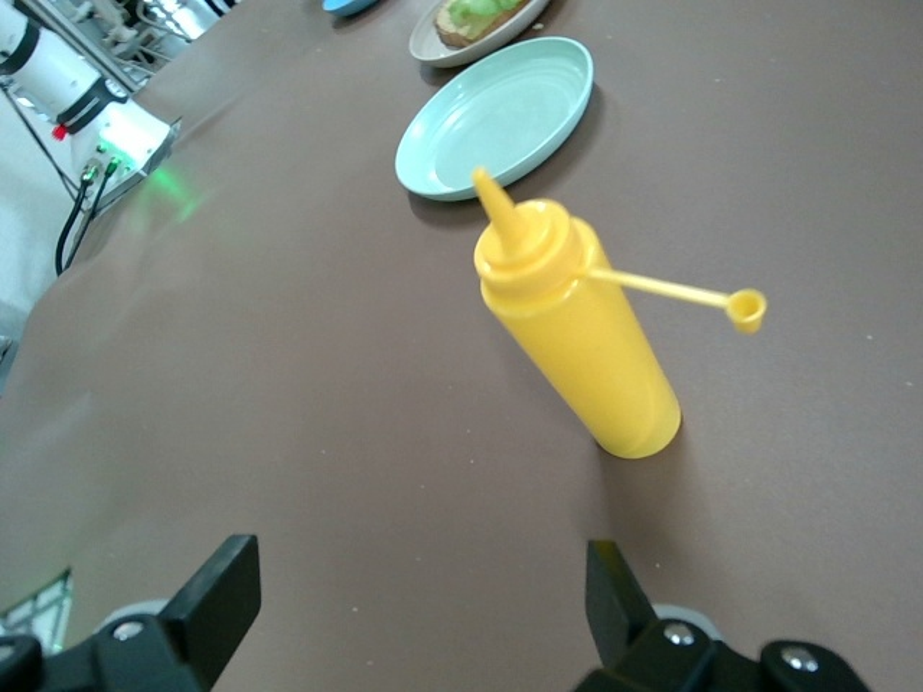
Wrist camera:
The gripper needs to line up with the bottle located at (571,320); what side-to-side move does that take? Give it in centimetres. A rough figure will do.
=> I'd say 5 centimetres to the right.
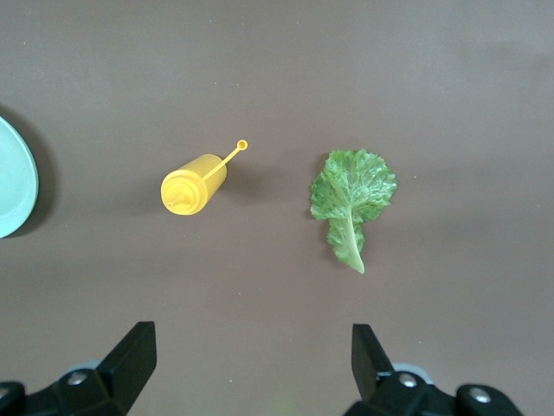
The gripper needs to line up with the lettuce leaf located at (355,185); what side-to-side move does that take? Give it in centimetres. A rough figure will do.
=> I'd say 12 centimetres to the right.
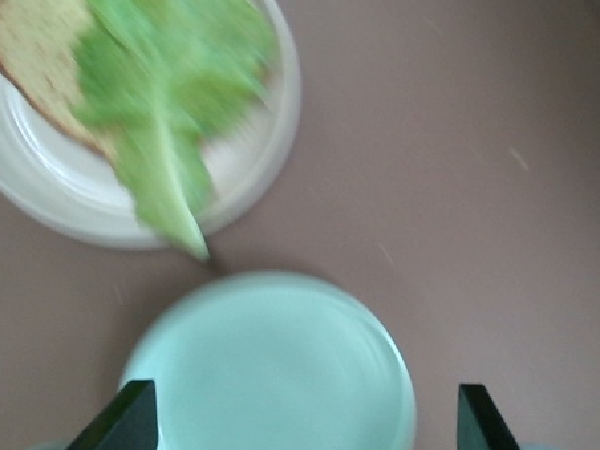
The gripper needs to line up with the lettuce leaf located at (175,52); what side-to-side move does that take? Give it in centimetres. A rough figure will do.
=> I'd say 8 centimetres to the left.
